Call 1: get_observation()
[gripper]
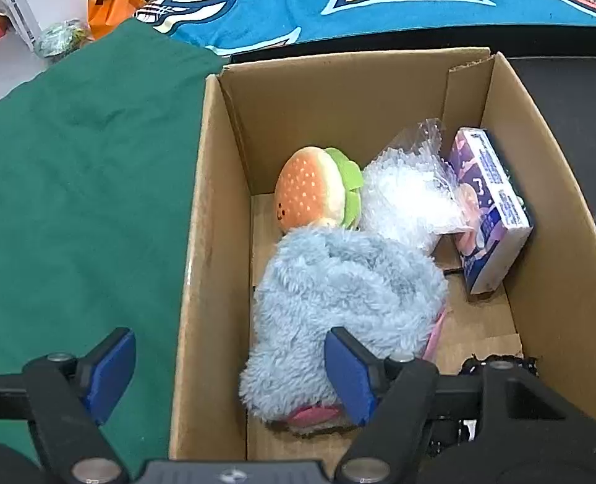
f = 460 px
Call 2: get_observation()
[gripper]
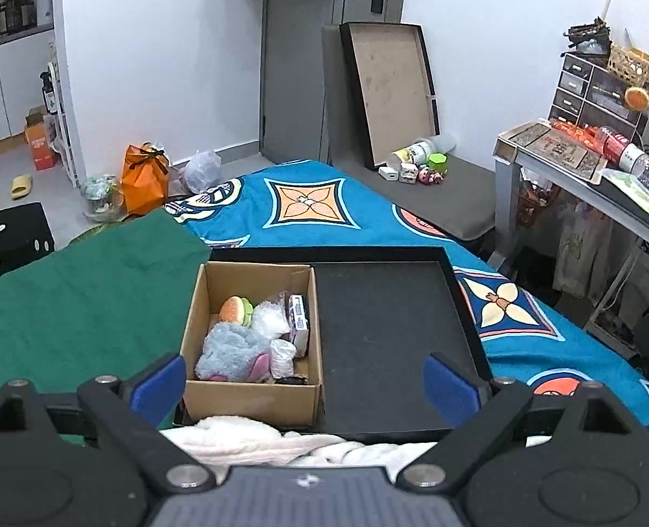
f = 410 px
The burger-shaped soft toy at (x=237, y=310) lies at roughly 53.5cm from the camera.
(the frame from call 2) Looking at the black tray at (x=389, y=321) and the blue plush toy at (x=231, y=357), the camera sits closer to the blue plush toy.
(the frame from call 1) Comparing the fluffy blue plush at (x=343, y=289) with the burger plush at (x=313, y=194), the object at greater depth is the burger plush.
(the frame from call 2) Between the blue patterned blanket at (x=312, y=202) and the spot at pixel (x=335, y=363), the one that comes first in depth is the spot at pixel (x=335, y=363).
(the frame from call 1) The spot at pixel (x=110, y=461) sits 5.9cm from the camera.
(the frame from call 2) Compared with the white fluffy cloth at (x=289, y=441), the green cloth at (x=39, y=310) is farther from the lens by 16.4cm.
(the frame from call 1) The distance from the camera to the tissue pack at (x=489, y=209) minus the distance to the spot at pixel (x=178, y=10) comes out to -25.9cm.
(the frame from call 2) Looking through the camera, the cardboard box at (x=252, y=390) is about 39.2cm away.
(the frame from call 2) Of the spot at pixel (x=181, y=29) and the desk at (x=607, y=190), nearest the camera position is the desk at (x=607, y=190).
